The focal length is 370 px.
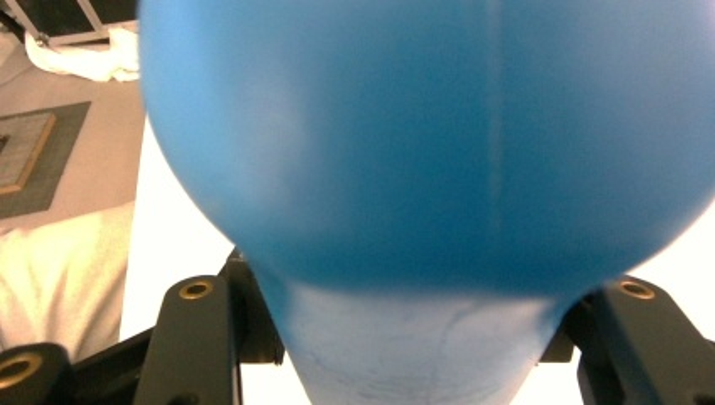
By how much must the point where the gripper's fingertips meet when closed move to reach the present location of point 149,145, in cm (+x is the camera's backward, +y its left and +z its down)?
(-16.2, 16.5, -4.9)

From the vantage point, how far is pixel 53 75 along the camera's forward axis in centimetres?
171.2

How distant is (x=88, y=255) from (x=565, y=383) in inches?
16.46

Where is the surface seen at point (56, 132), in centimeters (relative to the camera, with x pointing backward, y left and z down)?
(-140.5, 116.1, -26.9)

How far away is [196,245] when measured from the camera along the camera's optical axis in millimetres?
213

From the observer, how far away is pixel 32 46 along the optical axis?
171.8cm

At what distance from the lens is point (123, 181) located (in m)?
1.211

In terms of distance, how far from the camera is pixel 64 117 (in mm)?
1470

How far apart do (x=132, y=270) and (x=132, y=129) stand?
1.433 metres

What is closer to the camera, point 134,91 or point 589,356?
point 589,356

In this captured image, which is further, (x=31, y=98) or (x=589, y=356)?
(x=31, y=98)

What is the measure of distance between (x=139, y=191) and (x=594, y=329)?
26.1cm

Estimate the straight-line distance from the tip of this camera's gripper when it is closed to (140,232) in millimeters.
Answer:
178

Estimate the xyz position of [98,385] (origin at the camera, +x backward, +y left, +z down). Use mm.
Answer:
(-64, 46, 32)

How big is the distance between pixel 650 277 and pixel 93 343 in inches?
18.21

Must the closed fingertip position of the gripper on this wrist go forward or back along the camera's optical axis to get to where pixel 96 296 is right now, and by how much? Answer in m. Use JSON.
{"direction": "forward", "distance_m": 0.249}

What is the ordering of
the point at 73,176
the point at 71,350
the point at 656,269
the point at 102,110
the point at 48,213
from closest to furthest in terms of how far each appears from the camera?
the point at 656,269, the point at 71,350, the point at 48,213, the point at 73,176, the point at 102,110

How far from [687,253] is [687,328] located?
6.96 inches

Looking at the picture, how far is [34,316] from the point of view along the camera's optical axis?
337mm

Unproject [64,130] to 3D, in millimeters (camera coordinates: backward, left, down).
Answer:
(-1407, 1131, -276)

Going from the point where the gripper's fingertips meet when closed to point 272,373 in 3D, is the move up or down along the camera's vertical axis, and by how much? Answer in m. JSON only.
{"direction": "down", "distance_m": 0.071}

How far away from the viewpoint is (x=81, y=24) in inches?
64.71

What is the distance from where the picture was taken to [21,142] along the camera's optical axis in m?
1.341

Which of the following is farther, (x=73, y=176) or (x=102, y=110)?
(x=102, y=110)

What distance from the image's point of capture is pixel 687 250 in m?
0.193

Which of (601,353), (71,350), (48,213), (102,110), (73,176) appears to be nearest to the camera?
(601,353)

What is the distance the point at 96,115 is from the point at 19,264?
1.391 m
